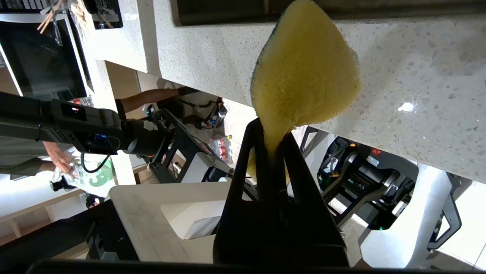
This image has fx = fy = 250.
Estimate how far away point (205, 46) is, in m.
0.361
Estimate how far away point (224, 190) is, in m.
0.427
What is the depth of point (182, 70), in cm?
43.5
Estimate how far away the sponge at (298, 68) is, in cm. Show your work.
Real size ≈ 5.0 cm
Edge pixels: (251, 100), (344, 39)
Apparent size = √((344 - 251)² + (100 - 39)²) = 111 px
Distance = focal length × real size / apparent size = 250 × 5.0 / 111 = 11.3 cm
